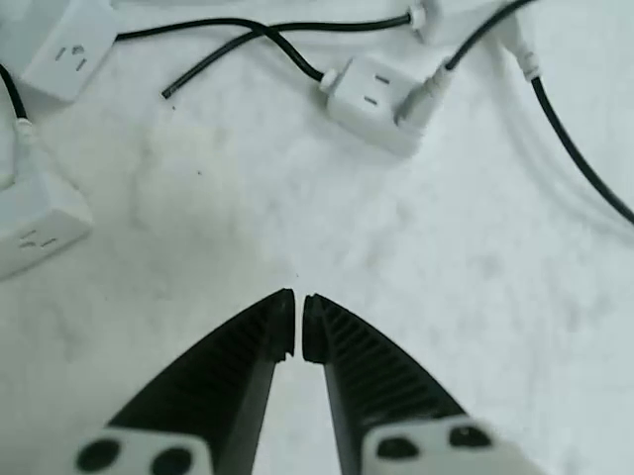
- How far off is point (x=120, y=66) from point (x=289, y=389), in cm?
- 17.4 centimeters.
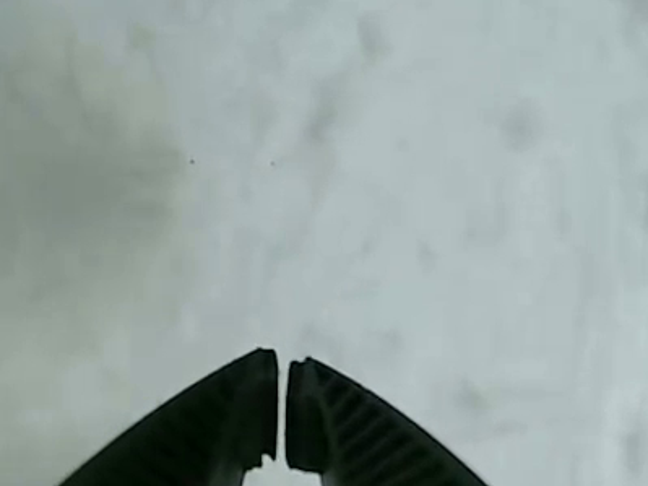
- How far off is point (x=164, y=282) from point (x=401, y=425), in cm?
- 10.3 centimeters.
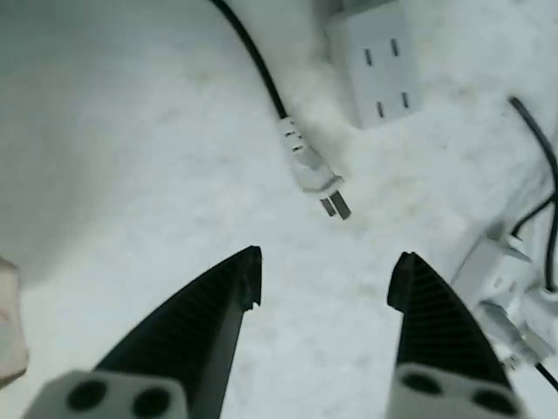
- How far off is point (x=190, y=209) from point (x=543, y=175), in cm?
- 21.0 centimeters.
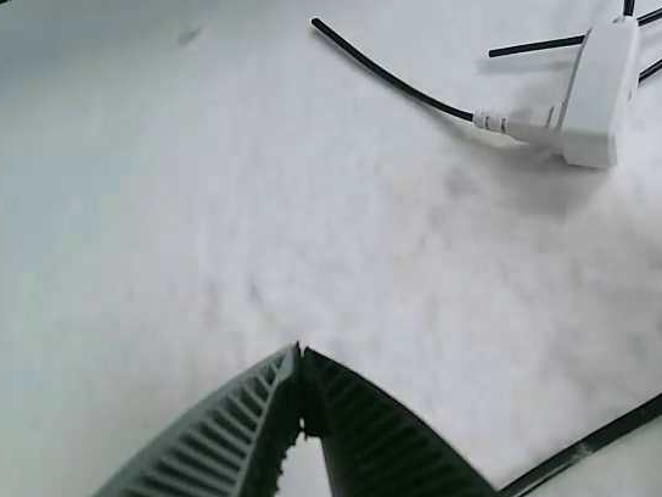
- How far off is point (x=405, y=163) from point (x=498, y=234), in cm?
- 5.7 centimeters.
